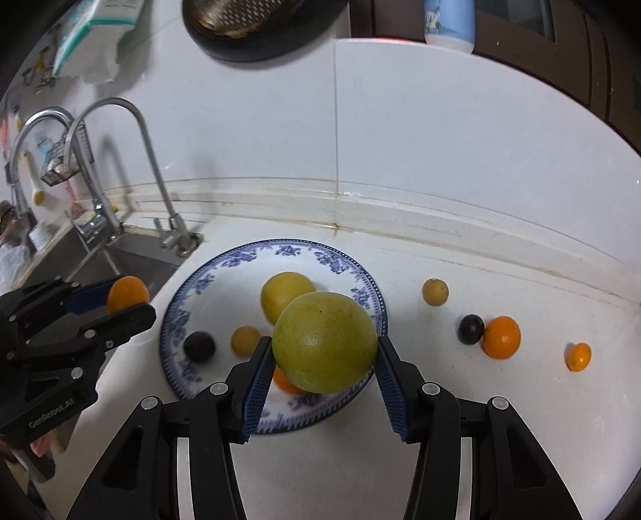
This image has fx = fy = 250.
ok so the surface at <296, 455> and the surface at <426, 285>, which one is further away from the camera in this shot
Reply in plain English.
Probably the surface at <426, 285>.

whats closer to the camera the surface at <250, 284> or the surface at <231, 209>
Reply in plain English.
The surface at <250, 284>.

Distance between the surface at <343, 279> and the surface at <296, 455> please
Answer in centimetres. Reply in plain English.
~17.1 centimetres

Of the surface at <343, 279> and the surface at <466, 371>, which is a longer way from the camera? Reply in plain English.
The surface at <343, 279>, by depth.

